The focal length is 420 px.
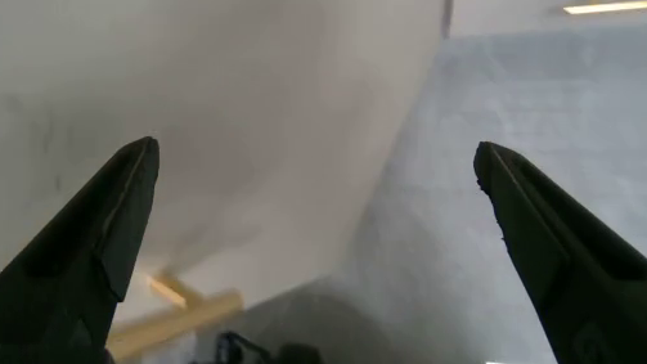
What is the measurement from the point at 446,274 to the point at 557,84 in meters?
0.36

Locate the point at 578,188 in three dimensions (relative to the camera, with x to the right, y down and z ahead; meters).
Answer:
(0.396, 0.009, 0.695)

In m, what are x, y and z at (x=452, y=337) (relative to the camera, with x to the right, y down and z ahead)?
(0.199, 0.243, 0.691)

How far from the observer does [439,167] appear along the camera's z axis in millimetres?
729

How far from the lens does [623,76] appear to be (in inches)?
27.62

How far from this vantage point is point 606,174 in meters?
0.69

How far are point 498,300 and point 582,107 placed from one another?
1.101 ft

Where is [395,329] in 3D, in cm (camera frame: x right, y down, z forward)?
(11.5, 23.9, 70.8)

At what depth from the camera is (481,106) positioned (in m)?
0.73

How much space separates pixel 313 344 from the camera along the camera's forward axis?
29.53 inches

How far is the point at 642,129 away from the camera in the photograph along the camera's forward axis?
2.257 ft

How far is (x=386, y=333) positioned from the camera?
2.330 ft

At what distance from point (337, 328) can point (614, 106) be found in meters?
0.57

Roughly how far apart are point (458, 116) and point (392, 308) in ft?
1.11

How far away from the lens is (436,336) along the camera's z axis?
0.69 meters

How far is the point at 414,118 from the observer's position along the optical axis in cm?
74.9

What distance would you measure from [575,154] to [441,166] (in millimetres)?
203

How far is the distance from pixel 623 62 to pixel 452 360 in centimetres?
54.5
